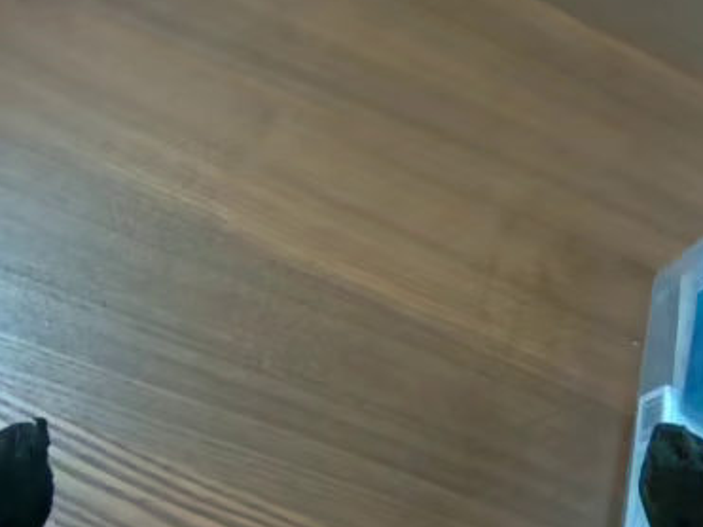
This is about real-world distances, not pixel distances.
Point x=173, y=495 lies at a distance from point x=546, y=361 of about 21.2 centimetres.
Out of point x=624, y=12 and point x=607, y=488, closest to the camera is point x=607, y=488.
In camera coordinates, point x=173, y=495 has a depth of 25.8 centimetres.
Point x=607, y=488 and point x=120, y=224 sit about 28.6 centimetres from each other.
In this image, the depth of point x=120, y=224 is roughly 31.3 centimetres.
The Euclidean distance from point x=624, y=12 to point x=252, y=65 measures 36.4 centimetres.
